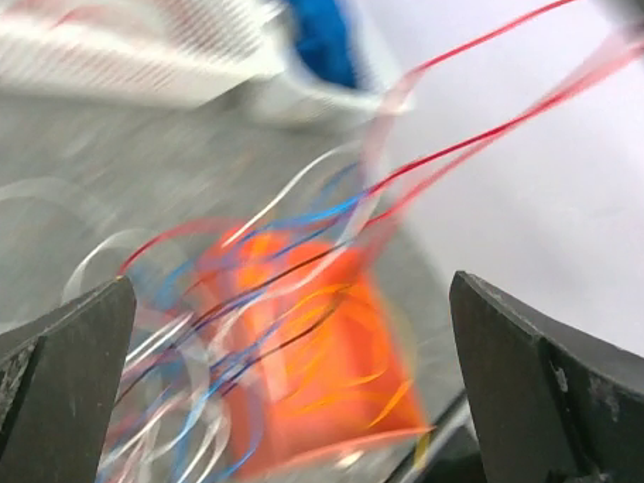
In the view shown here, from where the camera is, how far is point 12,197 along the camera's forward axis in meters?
0.41

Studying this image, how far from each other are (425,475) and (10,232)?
17.43 inches

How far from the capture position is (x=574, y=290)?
76.6 cm

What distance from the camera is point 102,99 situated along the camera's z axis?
0.53m

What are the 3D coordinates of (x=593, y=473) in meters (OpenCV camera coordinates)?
(0.039, 0.033, 0.081)

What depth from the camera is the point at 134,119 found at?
55.2cm

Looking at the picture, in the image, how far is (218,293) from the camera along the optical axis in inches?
18.69

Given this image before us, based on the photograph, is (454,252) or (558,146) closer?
(558,146)

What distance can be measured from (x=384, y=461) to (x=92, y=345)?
488 mm

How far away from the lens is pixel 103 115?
1.725ft

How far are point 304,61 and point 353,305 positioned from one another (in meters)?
0.32

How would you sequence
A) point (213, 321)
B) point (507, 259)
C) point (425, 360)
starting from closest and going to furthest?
point (213, 321)
point (425, 360)
point (507, 259)

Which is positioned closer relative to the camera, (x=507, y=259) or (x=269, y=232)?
(x=269, y=232)

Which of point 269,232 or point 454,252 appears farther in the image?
point 454,252

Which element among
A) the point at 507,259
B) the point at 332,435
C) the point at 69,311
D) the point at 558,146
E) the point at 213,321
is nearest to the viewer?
the point at 69,311

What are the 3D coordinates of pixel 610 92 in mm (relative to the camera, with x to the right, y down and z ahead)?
(362, -187, 698)

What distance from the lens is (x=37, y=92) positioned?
48.3 centimetres

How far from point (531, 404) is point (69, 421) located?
0.09 meters

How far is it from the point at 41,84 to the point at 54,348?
44.7 centimetres

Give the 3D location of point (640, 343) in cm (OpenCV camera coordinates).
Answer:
(41.0, 13.2, 73.1)

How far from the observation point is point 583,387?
0.272 ft

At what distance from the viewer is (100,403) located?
0.12 metres

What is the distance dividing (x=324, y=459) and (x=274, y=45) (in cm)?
43.0
